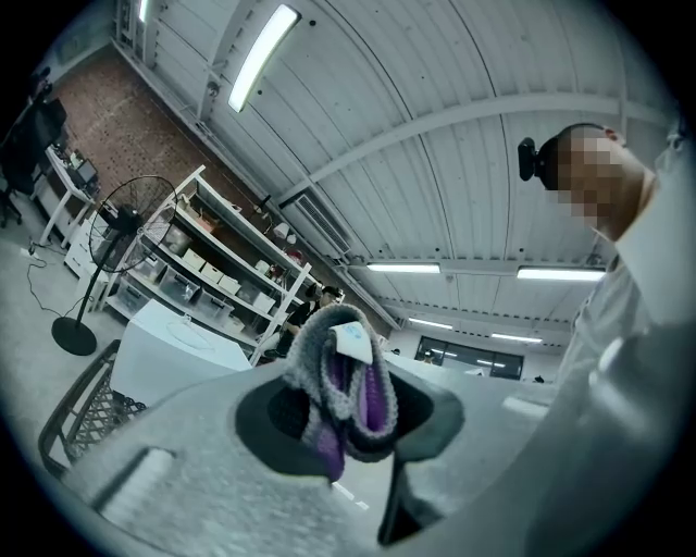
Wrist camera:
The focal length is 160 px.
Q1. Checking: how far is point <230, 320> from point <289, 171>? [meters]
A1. ~2.23 metres

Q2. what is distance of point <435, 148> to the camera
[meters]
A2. ~1.19 metres

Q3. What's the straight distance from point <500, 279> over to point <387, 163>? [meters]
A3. ~2.47 metres

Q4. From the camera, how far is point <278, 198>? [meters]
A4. ~2.56 metres

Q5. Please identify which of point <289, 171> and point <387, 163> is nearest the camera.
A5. Point <387, 163>

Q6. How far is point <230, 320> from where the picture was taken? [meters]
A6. ~1.76 metres

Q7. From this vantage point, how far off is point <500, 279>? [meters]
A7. ~2.09 metres

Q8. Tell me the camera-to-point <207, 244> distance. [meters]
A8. ~1.93 metres

